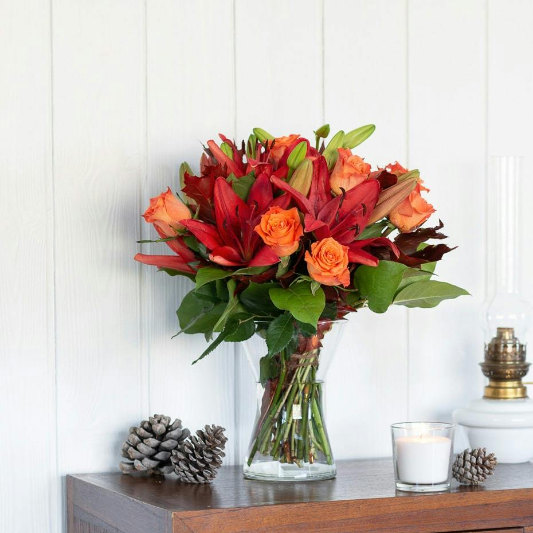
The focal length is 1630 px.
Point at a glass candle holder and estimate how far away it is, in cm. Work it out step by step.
Pixel: (422, 456)
Edges: (422, 423), (422, 492)
Size in the image = 492 − 423 = 69 px
True size ≈ 8.1 cm
Distance = focal length × true size ÷ size in the image = 1630 × 8.1 ÷ 69 = 191.3 cm
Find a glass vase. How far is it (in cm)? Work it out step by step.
Pixel: (293, 406)
Edges: (283, 478), (298, 326)
Size in the image = √((298 − 283)² + (478 − 326)²) = 153 px
True size ≈ 18.7 cm
Distance = focal length × true size ÷ size in the image = 1630 × 18.7 ÷ 153 = 199.2 cm
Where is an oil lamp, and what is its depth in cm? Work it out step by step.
Pixel: (506, 334)
Edges: (503, 156), (506, 460)
Size in the image = √((506 − 503)² + (460 − 156)²) = 304 px
True size ≈ 41.3 cm
Distance = focal length × true size ÷ size in the image = 1630 × 41.3 ÷ 304 = 221.4 cm
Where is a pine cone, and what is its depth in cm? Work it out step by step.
Pixel: (152, 445)
Edges: (126, 473), (179, 419)
Size in the image = √((179 − 126)² + (473 − 419)²) = 76 px
True size ≈ 9.5 cm
Distance = focal length × true size ÷ size in the image = 1630 × 9.5 ÷ 76 = 203.8 cm
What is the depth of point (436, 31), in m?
2.31
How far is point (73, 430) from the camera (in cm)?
211.7
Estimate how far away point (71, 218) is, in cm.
212.2
